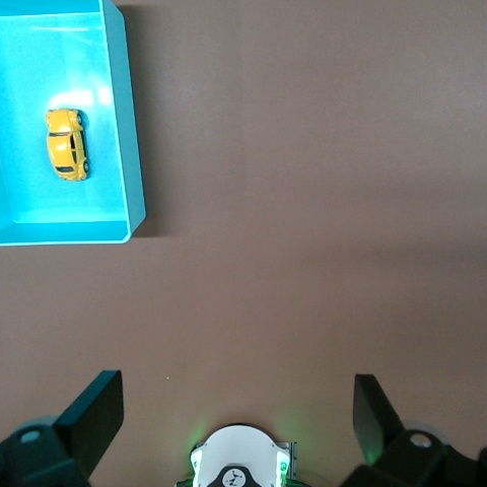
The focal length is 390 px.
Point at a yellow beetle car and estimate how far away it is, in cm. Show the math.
Location: (65, 144)
Opposite edges: (61, 109), (71, 179)
Apparent size = √((71 - 61)² + (179 - 109)²) = 71 px
Real size ≈ 10.2 cm
Depth = focal length × real size / apparent size = 390 × 10.2 / 71 = 56.0 cm
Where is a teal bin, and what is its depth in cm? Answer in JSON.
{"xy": [15, 60], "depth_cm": 56.7}
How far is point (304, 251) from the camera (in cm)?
64.1
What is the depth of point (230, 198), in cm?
62.0
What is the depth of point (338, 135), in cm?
59.0
